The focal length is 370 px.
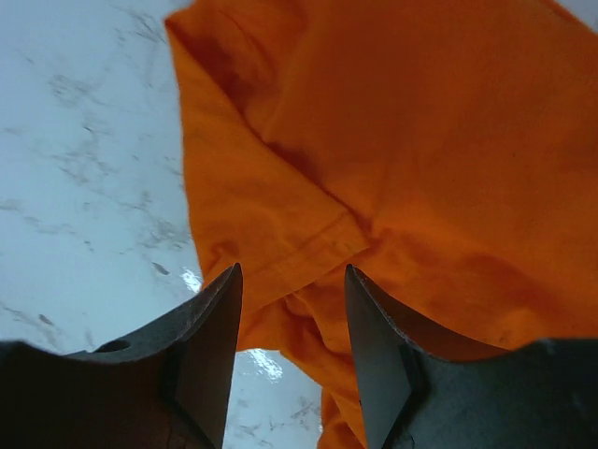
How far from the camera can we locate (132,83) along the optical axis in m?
0.20

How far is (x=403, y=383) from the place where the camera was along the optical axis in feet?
0.23

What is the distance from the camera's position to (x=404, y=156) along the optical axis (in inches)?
6.53

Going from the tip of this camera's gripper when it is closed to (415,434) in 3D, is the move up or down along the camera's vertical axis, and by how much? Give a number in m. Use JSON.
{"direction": "down", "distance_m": 0.019}

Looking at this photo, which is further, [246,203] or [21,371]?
[246,203]

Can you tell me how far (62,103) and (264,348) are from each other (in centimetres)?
19.4

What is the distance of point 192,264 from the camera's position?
9.40 inches

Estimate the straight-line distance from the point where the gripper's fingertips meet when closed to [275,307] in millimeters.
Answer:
79

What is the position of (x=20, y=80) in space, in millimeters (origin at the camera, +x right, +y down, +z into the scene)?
(-168, -87, 219)

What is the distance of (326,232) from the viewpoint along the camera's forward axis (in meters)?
0.19

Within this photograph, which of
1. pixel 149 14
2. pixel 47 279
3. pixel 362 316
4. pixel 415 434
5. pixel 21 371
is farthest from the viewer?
pixel 47 279

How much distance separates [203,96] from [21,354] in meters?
0.17

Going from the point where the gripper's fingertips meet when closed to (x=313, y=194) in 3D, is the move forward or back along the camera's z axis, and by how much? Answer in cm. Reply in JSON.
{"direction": "forward", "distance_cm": 3.3}

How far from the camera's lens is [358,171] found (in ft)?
0.56

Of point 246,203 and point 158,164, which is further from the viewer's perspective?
point 158,164

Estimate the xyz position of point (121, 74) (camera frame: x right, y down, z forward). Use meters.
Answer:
(-0.098, -0.085, 0.203)

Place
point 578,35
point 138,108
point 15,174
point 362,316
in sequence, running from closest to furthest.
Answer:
point 362,316 < point 578,35 < point 138,108 < point 15,174

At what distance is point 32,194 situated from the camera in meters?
0.25

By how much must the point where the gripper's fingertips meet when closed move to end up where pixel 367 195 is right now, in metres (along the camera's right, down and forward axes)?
(0.035, -0.035, 0.025)

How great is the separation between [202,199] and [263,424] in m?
0.18

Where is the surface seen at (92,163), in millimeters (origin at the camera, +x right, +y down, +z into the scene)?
(-128, -39, 228)

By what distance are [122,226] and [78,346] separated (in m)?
0.13

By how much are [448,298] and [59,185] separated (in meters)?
0.25

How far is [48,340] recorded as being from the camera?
299 mm

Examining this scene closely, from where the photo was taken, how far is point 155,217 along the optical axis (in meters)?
0.23

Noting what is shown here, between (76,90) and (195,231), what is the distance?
0.11 meters

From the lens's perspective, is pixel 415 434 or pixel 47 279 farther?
pixel 47 279
